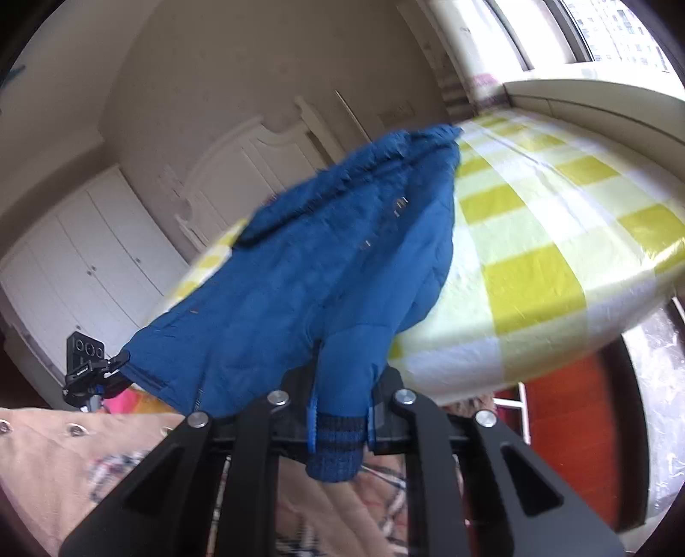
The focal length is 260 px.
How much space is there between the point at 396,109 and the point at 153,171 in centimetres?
206.9

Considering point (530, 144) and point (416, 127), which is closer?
point (530, 144)

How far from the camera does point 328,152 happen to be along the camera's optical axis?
52.01 inches

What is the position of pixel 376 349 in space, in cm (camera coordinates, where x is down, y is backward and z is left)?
(2.5, -10.0, -1.3)

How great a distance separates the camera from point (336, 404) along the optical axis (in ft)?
0.28

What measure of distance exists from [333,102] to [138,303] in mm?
2317

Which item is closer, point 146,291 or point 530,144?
point 530,144

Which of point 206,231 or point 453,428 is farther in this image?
point 206,231

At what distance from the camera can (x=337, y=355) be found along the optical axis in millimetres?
99

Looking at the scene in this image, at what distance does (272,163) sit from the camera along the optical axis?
1.45 metres

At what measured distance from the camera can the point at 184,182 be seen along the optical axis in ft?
5.76

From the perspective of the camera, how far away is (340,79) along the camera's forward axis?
1056 mm

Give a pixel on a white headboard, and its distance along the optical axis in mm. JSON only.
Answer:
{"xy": [266, 146], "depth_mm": 1390}

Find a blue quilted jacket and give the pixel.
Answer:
(326, 266)

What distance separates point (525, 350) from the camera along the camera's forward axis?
0.11 m

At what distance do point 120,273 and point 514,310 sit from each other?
2740 millimetres

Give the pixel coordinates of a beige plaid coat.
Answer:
[86,463]

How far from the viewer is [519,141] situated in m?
0.26

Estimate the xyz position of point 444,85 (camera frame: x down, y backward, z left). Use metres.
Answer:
(-0.774, -0.749, -0.398)

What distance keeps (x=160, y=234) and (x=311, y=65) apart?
2.16m
